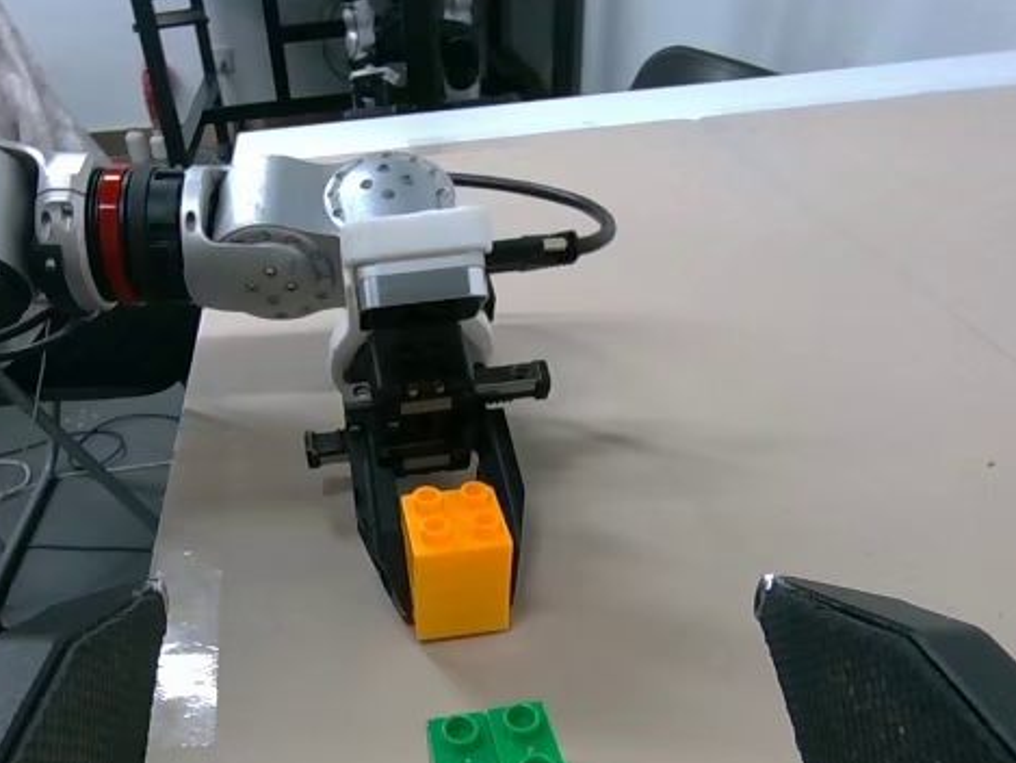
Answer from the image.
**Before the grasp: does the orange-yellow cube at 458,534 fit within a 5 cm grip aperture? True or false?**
true

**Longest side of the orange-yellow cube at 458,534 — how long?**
4.6 cm

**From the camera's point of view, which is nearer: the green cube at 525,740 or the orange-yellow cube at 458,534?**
the green cube

